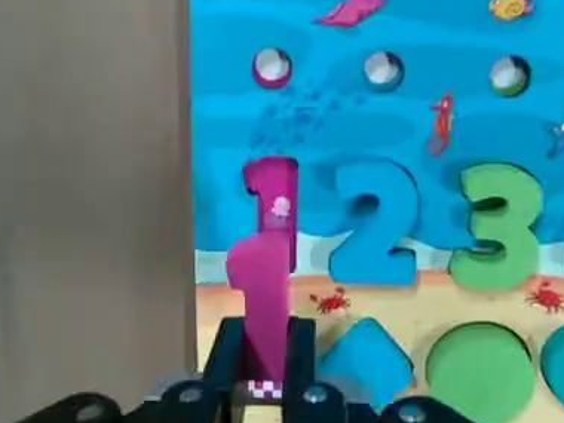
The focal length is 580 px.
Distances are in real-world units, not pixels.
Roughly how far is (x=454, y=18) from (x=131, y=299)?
5.57 inches

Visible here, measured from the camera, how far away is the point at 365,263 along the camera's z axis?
186 millimetres

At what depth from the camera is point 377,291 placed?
0.633ft

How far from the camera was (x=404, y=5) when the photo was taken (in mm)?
166

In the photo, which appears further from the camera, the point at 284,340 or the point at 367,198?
the point at 367,198

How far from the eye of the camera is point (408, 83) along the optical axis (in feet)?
0.569

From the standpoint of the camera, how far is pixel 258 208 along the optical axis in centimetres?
18.7

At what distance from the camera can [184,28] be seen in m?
0.176

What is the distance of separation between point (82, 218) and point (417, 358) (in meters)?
0.123

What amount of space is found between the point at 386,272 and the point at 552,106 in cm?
7.3

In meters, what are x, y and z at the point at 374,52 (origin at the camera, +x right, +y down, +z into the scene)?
(0.028, -0.048, 0.171)

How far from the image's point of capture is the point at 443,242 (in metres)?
0.188

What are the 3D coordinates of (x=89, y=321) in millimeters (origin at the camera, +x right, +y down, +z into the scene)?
(-67, 38, 208)

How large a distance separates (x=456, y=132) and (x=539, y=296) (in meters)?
0.063

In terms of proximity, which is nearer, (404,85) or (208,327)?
(404,85)

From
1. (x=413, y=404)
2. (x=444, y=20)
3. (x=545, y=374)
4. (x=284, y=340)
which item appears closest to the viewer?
(x=413, y=404)

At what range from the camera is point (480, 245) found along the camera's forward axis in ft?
0.613

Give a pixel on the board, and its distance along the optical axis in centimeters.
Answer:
(477, 95), 17.3 centimeters
